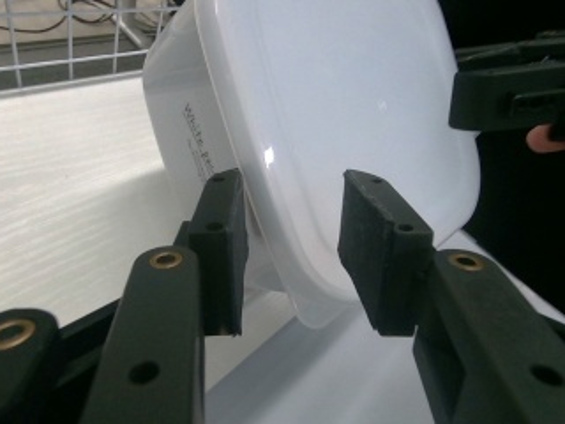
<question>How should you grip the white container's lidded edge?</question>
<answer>Close your jaws gently and evenly on the rim so the smooth plastic neither slips nor gets squeezed out of shape.</answer>
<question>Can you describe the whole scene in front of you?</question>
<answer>A white plastic container with a rounded lid is tipped at an angle, with its rim between two black gripper jaws. Another black gripper-like part and a bit of a fingertip-like shape show at the right, against a dark area. Behind the container are a pale, faintly streaked surface and a white wire grid.</answer>
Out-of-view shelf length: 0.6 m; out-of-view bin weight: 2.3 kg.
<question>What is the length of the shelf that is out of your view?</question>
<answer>0.6 m</answer>
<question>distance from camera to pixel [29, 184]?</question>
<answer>36.7 cm.</answer>
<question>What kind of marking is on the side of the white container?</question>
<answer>Small dark printed text</answer>
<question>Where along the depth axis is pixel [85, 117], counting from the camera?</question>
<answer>45.4 cm.</answer>
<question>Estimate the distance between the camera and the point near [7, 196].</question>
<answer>35.1 cm.</answer>
